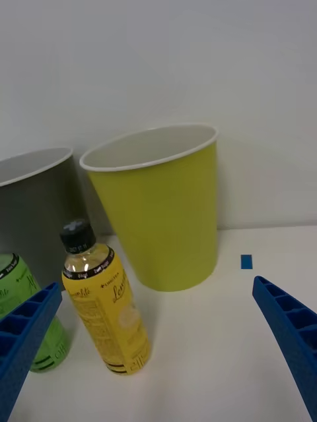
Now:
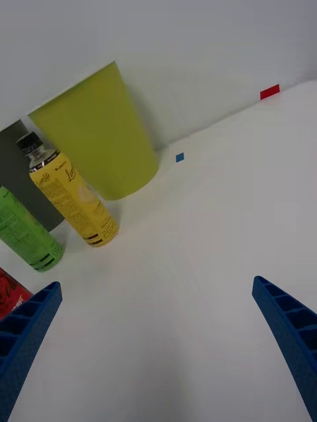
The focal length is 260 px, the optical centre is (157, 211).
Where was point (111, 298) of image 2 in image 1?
out of view
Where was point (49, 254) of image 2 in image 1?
[50, 356]
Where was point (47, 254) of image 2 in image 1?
[47, 357]
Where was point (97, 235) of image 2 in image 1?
[123, 365]
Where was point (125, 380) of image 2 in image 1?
out of view
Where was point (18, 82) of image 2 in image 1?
[85, 108]
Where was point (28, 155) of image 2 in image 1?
[70, 254]
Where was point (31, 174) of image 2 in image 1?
[65, 279]
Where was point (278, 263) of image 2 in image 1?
out of view
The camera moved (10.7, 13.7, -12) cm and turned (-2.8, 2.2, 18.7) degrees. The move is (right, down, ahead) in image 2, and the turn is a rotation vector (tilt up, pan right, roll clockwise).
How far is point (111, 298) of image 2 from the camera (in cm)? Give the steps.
Match in image 1: out of view, so can't triangulate
Estimated depth ≈ 34.2 cm
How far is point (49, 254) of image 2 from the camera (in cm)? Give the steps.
Match in image 1: (50, 356)
Lens distortion: small
Corrected for the turn = (50, 356) rotated by (2.8, -2.2, -18.7) degrees = (91, 369)
Disparity in y = 369 - 254 = 115 px
Pixels from centre = 369 - 211 = 158 px
Depth = (focal length * move down - pixels from centre * move ahead) / disparity = (260 * 13.7 - 158 * (-12)) / 115 = (3562 - (-1896)) / 115 = 5458 / 115 = 47.5 cm
